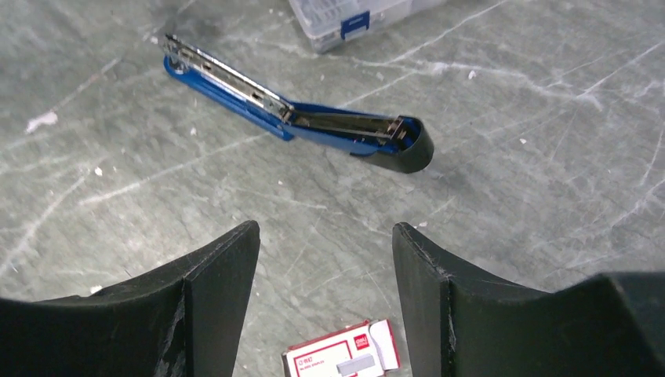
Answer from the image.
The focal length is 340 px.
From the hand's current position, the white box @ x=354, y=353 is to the right.
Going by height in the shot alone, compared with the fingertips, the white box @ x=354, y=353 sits lower.
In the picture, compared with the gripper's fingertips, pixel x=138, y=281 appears lower.
